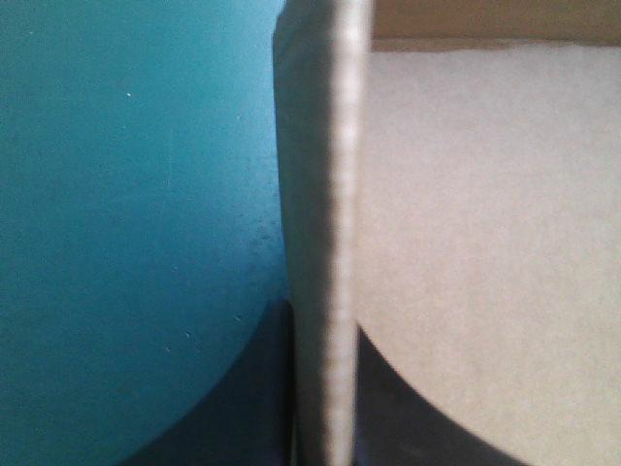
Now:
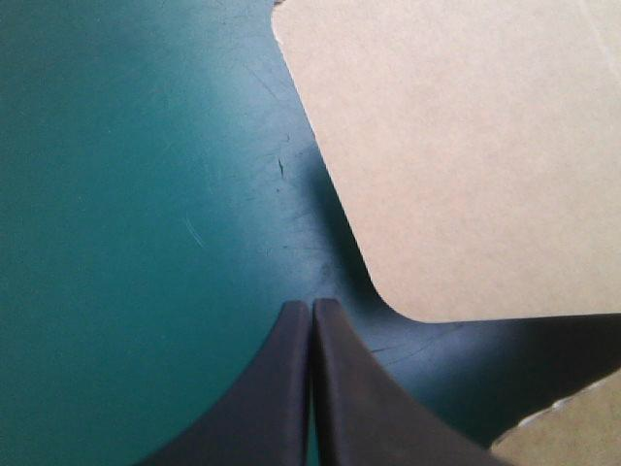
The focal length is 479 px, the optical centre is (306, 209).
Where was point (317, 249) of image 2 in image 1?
out of view
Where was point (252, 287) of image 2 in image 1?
out of view
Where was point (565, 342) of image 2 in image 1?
out of view
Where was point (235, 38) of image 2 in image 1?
out of view
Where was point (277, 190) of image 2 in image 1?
out of view
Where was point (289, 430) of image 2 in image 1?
on the gripper
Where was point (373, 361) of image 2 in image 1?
on the gripper
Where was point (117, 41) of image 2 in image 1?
out of view
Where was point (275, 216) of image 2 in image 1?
out of view
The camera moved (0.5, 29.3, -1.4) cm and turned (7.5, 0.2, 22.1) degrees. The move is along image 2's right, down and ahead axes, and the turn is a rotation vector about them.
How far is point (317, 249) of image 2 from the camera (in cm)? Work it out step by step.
Match in image 1: out of view, so can't triangulate
Depth by eye ≈ 19.6 cm
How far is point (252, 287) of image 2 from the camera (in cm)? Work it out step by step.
Match in image 1: out of view, so can't triangulate
Depth by eye ≈ 19.3 cm
